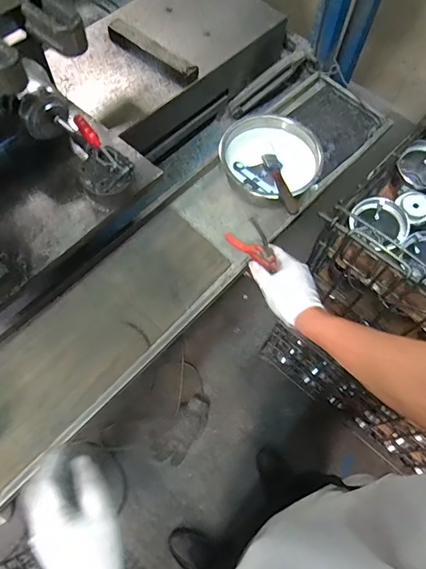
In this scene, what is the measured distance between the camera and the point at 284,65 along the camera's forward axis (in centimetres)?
82.2

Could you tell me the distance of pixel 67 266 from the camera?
657 mm

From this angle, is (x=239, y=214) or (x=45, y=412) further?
(x=239, y=214)

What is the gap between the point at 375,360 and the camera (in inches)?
18.65

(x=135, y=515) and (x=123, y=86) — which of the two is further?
(x=135, y=515)

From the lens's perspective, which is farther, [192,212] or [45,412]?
[192,212]

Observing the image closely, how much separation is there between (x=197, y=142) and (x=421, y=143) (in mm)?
422

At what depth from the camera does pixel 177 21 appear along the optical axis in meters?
0.782

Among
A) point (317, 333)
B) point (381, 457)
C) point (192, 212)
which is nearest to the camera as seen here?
point (317, 333)

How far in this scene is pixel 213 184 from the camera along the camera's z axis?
2.407 ft

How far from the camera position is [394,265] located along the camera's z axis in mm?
631

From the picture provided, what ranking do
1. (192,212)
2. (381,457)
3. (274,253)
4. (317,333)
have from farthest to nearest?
1. (381,457)
2. (192,212)
3. (274,253)
4. (317,333)

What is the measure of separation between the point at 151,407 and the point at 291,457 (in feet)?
1.542

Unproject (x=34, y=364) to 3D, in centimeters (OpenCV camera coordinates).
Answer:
(-25.6, 11.5, 59.4)

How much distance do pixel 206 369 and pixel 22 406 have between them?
860 mm

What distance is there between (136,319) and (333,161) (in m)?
0.469

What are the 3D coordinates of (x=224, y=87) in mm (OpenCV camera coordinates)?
(22, -378, 794)

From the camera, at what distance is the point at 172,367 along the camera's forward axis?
1.341 m

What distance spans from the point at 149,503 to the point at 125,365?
838 mm

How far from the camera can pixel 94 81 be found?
0.720m

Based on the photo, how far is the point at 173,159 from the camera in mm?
844

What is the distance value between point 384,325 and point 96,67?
0.716 metres

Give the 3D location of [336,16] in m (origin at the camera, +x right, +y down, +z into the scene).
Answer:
(0.224, -0.484, 0.748)
